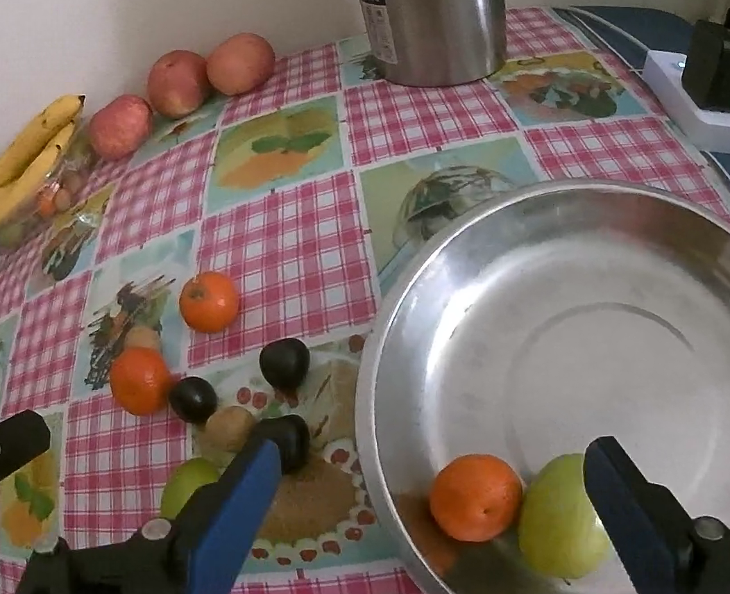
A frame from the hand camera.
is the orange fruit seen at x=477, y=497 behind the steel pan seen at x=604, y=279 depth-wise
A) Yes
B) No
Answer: B
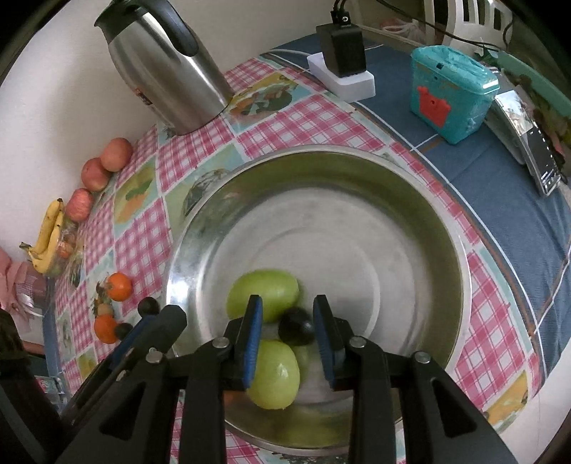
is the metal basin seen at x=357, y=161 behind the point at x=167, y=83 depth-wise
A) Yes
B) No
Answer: B
